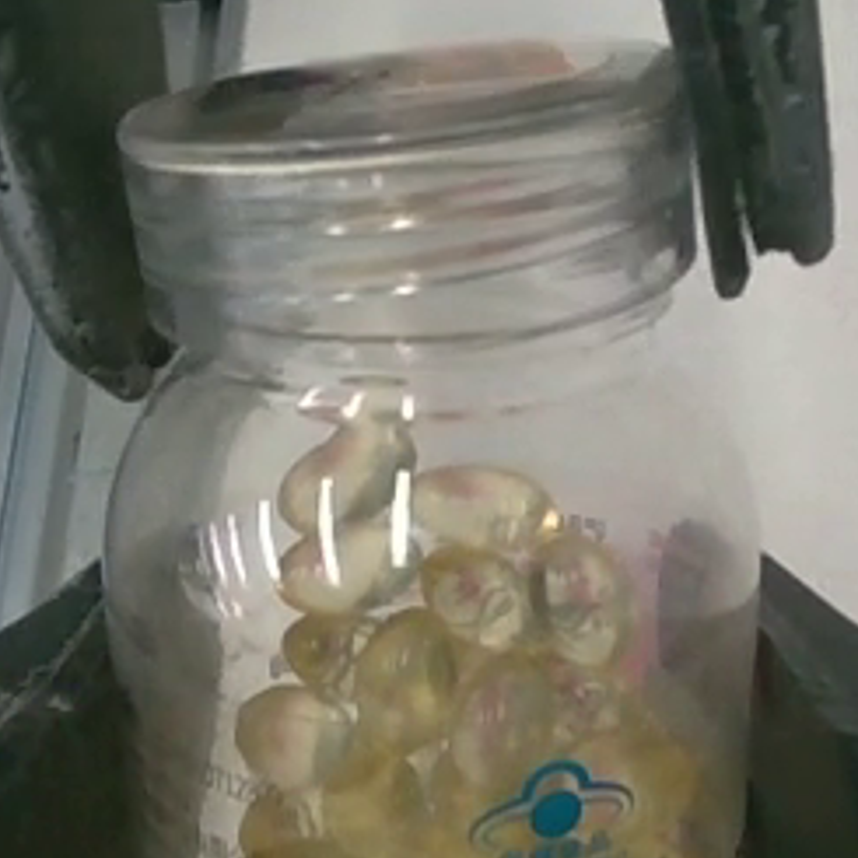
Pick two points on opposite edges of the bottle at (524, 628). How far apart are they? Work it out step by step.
Physical size ≈ 4.8 cm
Edges: (113, 628), (754, 628)
Size in the image = 754 - 113 = 641 px
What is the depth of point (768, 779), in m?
0.11
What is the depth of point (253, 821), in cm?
9.1
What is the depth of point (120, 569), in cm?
10.0
